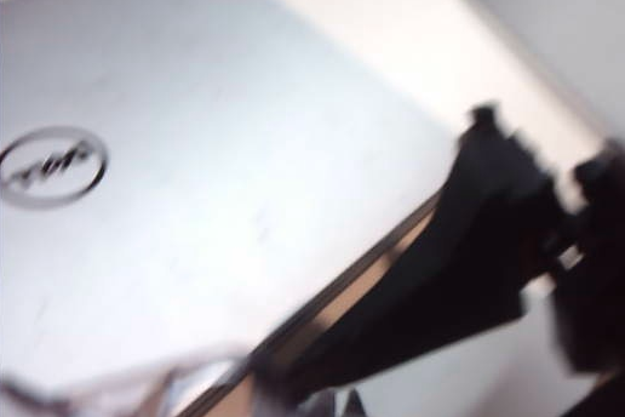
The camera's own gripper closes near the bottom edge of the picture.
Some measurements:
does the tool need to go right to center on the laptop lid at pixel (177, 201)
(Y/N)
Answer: N
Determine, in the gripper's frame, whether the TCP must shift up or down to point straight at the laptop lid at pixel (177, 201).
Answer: down
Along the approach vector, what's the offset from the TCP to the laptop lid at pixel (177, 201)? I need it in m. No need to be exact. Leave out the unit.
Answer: 0.13
